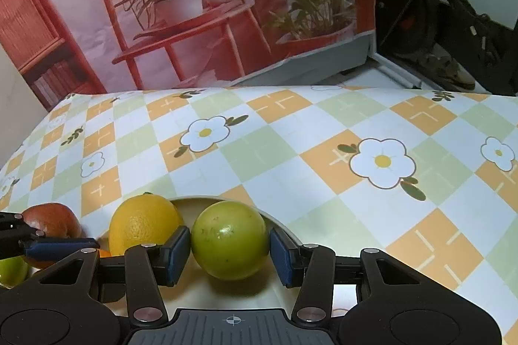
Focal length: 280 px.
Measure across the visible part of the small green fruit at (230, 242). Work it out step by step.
Physical size ≈ 4.2 cm
Edges: (230, 201), (230, 280)
Size in pixels = 280 - 201 = 79 px
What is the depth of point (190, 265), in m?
0.188
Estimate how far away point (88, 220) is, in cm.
26.1
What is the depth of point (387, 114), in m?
0.235
